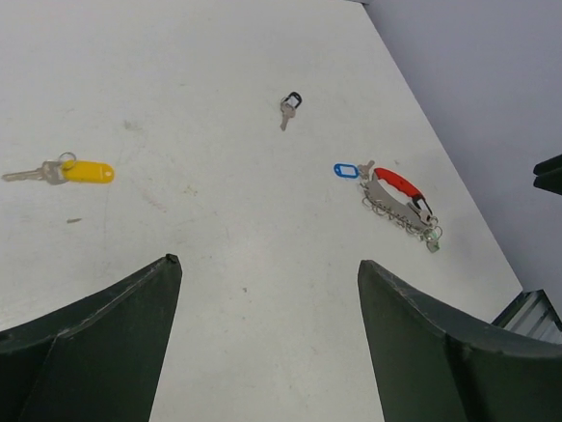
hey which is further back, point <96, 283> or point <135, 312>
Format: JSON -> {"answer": "point <96, 283>"}
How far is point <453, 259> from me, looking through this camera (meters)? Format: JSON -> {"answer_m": 0.652}
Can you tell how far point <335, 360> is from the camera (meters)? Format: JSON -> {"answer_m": 0.443}
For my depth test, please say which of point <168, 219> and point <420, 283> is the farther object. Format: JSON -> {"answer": "point <420, 283>"}
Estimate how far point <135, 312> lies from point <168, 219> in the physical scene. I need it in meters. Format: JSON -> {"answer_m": 0.309}
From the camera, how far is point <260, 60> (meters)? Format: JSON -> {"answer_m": 0.594}
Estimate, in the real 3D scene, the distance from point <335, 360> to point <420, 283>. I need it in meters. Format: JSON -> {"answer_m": 0.214}
